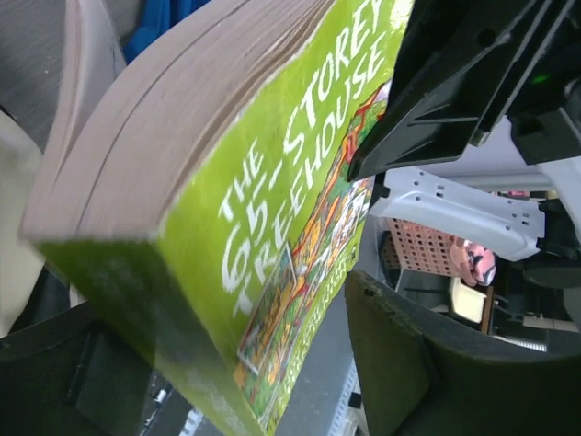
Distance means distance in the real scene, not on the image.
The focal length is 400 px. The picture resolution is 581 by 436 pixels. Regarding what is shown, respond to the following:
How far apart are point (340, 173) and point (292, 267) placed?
4.8 cm

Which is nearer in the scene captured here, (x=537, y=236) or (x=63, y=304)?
(x=63, y=304)

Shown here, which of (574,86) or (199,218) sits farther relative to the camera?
(574,86)

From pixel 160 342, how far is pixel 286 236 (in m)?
0.045

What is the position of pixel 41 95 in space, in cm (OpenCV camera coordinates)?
(-18.7, -9.2, 28.4)

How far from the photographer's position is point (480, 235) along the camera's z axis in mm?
478

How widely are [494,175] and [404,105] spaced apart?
612 mm

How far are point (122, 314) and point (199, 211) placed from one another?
28 millimetres

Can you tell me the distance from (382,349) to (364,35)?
0.087m

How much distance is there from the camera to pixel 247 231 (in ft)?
0.283

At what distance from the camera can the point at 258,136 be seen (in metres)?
0.078

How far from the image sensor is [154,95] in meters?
0.072

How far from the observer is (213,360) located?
0.095 meters

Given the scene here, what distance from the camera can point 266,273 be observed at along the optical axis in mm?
106

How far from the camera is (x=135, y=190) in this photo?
5.9cm

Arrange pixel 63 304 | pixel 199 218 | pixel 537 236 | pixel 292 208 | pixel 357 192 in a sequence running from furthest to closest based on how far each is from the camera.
pixel 537 236 > pixel 63 304 > pixel 357 192 > pixel 292 208 > pixel 199 218

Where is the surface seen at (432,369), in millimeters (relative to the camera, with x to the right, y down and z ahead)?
(24, 26, 69)

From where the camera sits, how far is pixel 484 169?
71.8 centimetres

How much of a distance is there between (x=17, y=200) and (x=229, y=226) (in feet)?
0.608

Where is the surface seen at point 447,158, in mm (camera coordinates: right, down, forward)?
(83, -32, 219)

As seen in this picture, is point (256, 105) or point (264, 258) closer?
point (256, 105)

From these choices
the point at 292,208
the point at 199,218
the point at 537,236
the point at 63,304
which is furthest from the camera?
the point at 537,236

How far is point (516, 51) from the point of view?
18.7 cm
